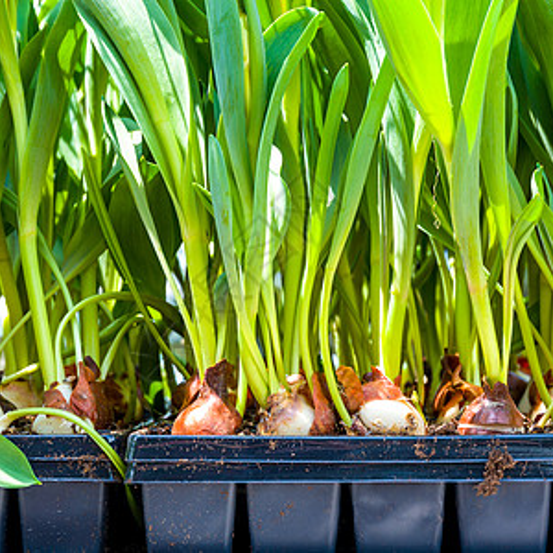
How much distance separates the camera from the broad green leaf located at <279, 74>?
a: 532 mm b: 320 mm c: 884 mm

a: 532 mm

